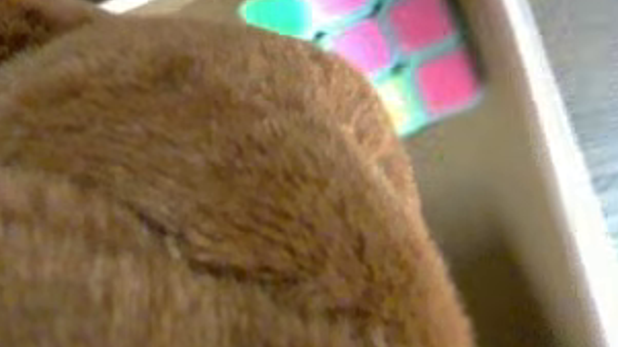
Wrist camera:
the camera and the cube at <376, 17> less than 0.5 m apart?
1: No
2: Yes
2: Yes
what's the real distance the plush at <120, 284> to the cube at <376, 17>
1: 0.160 m
2: 0.096 m
1: 0.160 m
Which is further off, the point at <272, 313> or the point at <528, 345>?
1: the point at <272, 313>
2: the point at <528, 345>
2: the point at <528, 345>
